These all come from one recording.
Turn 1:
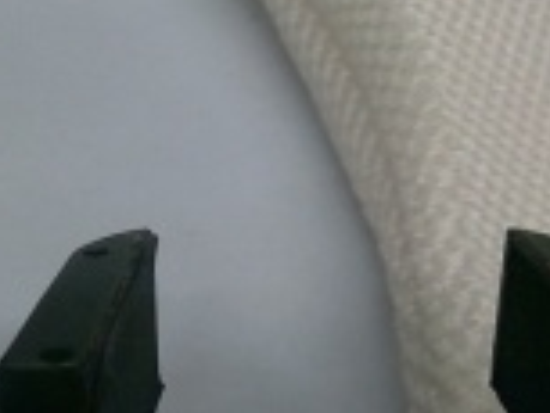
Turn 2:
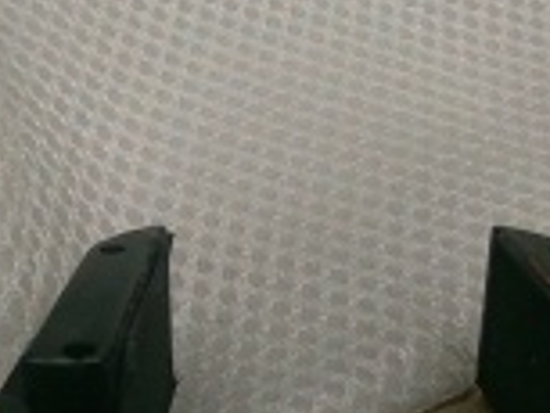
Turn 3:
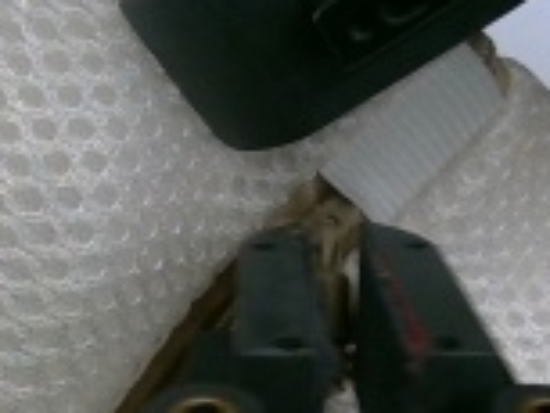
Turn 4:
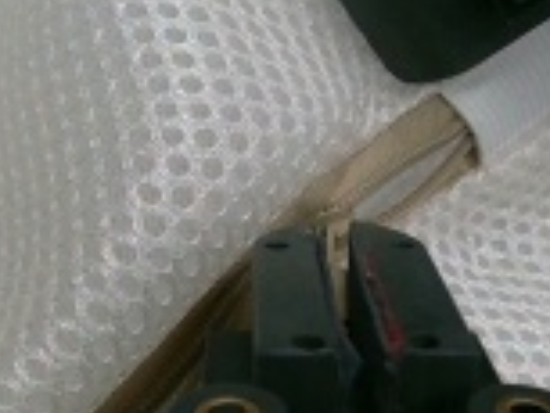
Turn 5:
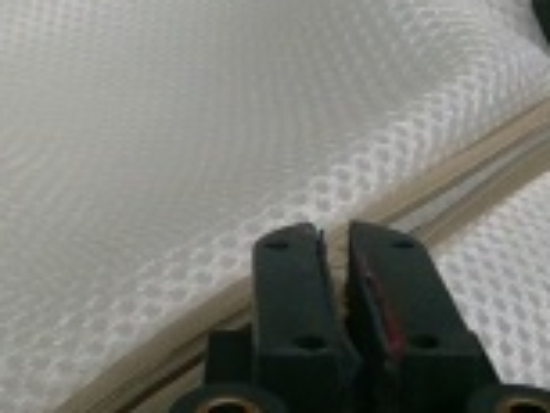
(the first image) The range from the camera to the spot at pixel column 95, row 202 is 15.4 cm.
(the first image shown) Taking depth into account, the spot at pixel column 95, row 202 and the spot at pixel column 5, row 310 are 2.8 cm apart.
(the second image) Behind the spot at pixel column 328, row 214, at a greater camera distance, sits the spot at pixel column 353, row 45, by 2.9 cm.
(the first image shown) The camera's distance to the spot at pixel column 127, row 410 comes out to 8.2 cm.
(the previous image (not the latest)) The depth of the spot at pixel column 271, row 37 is 13.7 cm.
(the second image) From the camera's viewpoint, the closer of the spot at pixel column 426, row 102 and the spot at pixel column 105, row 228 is the spot at pixel column 105, row 228.
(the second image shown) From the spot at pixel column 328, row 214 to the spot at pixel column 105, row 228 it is 3.6 cm.
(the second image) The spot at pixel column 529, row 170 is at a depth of 14.3 cm.
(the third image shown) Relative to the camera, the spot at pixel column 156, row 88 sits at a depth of 11.0 cm.
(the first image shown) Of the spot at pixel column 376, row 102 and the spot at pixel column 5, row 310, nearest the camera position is the spot at pixel column 5, row 310.
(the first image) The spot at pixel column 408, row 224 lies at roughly 15.4 cm from the camera.
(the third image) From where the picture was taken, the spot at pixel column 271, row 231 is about 11.1 cm away.
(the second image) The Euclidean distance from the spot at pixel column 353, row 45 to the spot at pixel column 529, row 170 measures 4.3 cm.
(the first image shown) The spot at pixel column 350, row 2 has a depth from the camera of 18.3 cm.
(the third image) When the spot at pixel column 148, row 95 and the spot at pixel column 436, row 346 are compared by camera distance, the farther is the spot at pixel column 148, row 95.
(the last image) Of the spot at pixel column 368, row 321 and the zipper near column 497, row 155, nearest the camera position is the spot at pixel column 368, row 321.
